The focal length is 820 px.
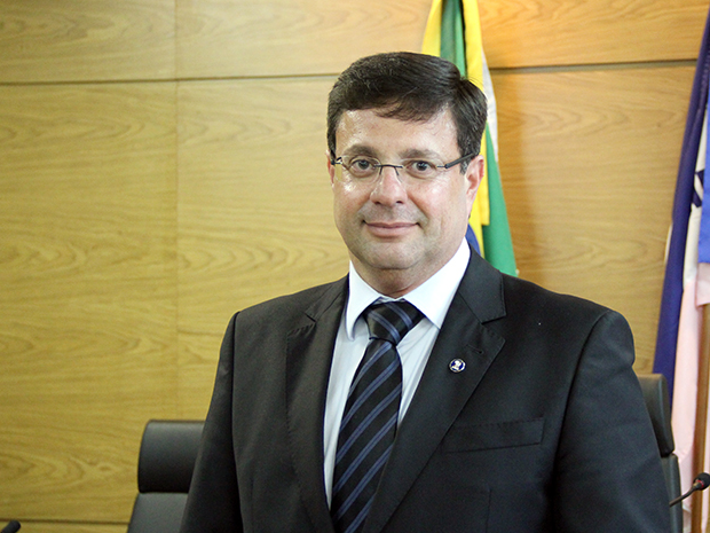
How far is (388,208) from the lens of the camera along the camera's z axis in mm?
1453

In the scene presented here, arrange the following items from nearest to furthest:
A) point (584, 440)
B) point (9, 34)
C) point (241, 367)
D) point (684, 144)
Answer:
point (584, 440) → point (241, 367) → point (684, 144) → point (9, 34)

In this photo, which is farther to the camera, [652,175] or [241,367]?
[652,175]

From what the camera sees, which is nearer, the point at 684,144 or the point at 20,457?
the point at 684,144

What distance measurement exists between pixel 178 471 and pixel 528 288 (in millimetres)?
1594

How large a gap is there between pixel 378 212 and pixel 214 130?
2.19 metres

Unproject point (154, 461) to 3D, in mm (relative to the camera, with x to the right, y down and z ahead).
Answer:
(-656, 636, 2695)

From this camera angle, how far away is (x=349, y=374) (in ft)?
4.97

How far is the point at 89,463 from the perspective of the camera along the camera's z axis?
3611mm

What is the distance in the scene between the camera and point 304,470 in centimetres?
142

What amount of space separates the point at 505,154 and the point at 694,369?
3.61 feet

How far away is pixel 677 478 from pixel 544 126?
1537 mm

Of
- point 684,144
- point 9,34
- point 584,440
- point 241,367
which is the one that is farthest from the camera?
point 9,34

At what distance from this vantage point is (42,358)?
3.63 meters

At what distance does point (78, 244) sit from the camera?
3.60 m

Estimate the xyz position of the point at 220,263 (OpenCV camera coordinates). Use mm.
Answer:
(-574, -15, 3520)

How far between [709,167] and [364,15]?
4.84 ft

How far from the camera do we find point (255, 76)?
11.4 ft

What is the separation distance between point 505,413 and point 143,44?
2.75m

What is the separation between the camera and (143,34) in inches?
139

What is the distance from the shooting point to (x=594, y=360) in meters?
1.33

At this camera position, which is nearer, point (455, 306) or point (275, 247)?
point (455, 306)

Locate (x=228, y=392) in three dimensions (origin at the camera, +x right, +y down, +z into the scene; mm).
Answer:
(-249, 248, 1622)
